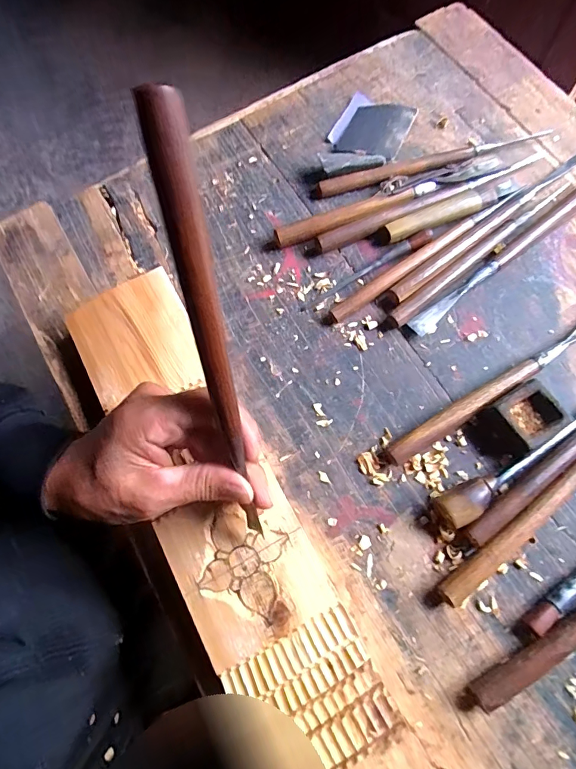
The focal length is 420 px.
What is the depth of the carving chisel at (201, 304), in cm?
22.7
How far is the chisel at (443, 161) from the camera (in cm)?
44.5
